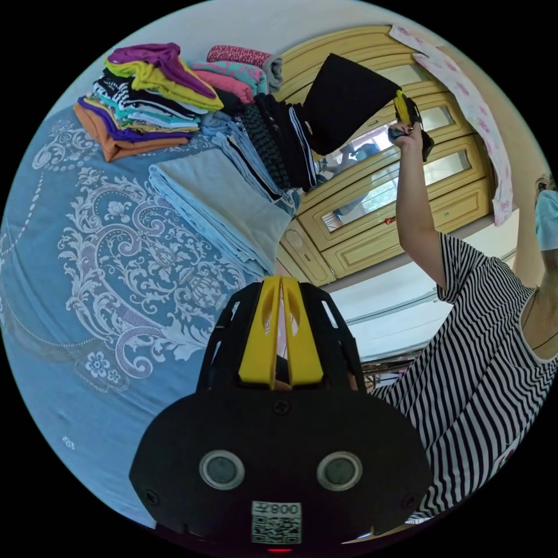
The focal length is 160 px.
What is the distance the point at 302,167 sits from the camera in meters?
0.84

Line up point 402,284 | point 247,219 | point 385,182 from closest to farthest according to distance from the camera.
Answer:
1. point 247,219
2. point 385,182
3. point 402,284

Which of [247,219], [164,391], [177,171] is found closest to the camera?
[164,391]

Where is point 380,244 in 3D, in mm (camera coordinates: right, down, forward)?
(1329, -531, 1935)

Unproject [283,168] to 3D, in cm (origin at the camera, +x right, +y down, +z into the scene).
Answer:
(1.2, -69.2, 84.3)

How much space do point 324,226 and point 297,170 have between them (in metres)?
1.21

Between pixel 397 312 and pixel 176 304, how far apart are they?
10.579 feet

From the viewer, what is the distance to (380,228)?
70.49 inches

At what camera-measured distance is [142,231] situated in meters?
0.37

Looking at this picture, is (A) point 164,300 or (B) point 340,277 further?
(B) point 340,277

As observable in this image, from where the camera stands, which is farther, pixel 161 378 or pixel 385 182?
pixel 385 182

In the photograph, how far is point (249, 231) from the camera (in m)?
0.65

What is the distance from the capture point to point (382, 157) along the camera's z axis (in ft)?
4.06

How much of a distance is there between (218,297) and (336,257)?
204.3 cm

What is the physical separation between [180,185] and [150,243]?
221 mm

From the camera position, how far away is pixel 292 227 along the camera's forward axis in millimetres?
2054

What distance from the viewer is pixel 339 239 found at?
2.04m

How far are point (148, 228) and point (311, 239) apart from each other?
1974 millimetres

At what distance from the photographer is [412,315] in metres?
2.49

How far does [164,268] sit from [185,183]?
1.021 ft

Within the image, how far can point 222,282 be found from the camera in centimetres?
55.4

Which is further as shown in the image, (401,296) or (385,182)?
(401,296)

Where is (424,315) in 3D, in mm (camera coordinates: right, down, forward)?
(2768, 622, 2413)
